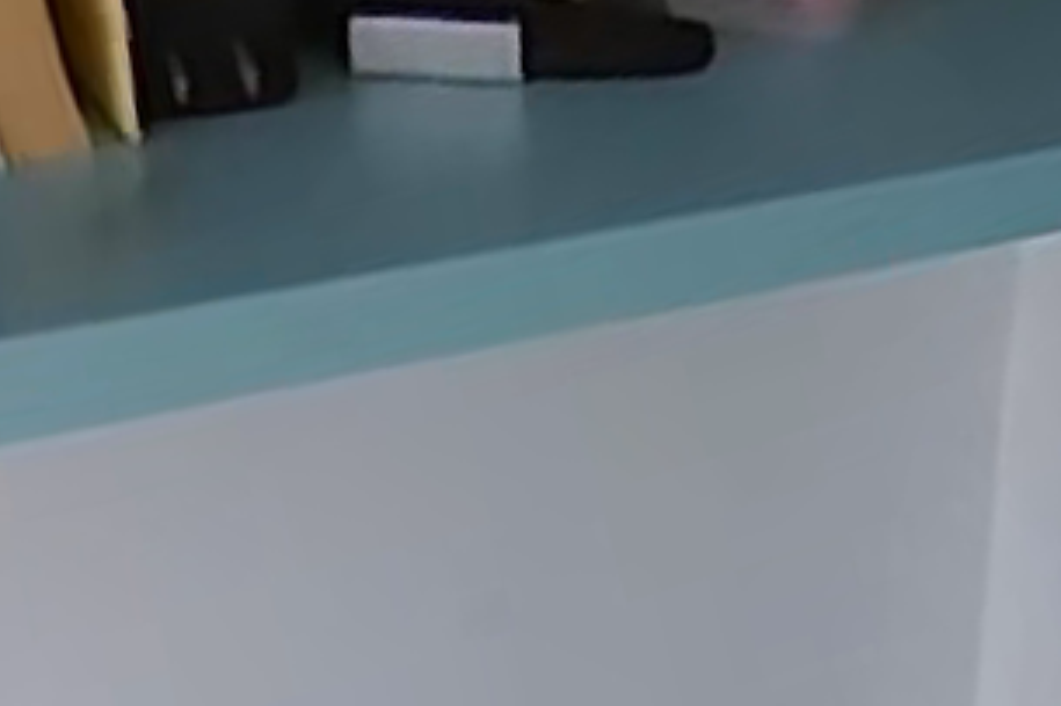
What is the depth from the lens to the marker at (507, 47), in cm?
44.6
